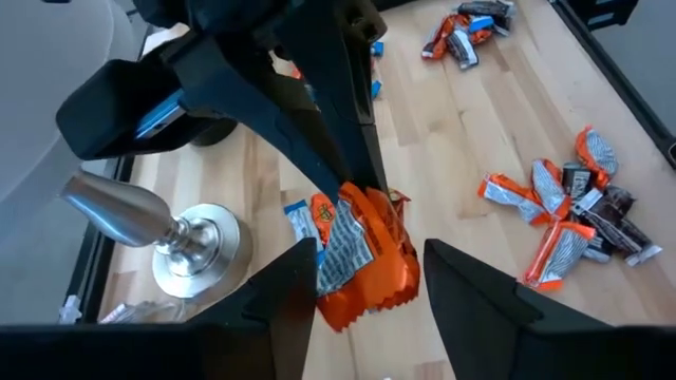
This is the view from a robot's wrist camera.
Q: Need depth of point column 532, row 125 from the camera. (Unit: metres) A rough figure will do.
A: 0.43 m
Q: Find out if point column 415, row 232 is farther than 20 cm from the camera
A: yes
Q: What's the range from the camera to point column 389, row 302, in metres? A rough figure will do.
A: 0.09 m
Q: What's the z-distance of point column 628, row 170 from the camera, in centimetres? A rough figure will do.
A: 38 cm
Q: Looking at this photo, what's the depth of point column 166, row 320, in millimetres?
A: 430 mm
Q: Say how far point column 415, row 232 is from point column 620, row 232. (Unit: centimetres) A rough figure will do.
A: 20 cm
